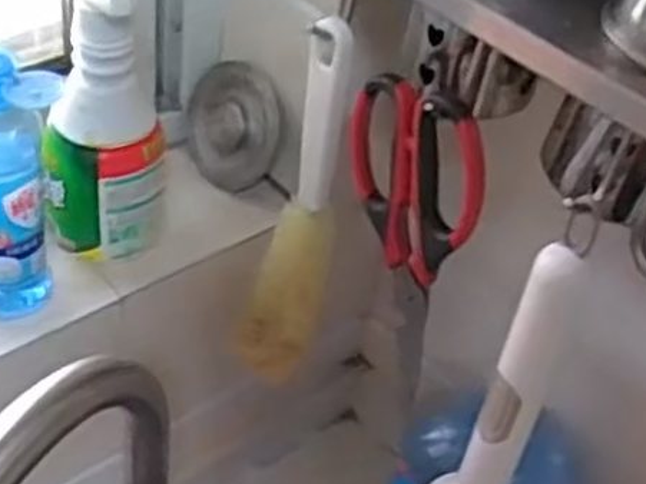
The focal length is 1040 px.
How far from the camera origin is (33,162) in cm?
53.9

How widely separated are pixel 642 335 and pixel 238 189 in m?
0.282

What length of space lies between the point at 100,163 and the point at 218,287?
0.521 feet

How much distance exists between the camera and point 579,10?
49.4 centimetres

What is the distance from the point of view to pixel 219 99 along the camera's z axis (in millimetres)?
724

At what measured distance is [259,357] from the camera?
2.316ft

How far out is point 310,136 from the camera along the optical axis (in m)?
0.599

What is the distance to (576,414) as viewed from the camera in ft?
2.438

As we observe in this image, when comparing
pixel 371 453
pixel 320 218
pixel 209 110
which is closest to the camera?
pixel 320 218

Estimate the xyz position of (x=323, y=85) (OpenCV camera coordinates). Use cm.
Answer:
(0.0, -8.5, 57.3)

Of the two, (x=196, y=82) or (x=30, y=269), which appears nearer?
(x=30, y=269)

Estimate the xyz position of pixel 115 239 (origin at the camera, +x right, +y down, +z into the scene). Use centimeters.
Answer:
(-12.5, -0.1, 62.1)

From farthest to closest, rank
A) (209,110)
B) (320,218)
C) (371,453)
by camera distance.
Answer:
(371,453), (209,110), (320,218)

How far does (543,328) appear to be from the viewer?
0.507 meters

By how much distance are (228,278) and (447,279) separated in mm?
169

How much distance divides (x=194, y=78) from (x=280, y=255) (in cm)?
15.7

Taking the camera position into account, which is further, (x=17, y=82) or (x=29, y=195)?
(x=29, y=195)

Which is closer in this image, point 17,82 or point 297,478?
point 17,82

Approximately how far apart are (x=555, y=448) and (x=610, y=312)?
0.098 m

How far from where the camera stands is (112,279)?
0.648 m

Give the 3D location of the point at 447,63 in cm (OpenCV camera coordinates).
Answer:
(6.4, -9.2, 55.0)

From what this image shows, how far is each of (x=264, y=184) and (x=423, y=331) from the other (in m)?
0.173

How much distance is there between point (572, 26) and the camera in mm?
483
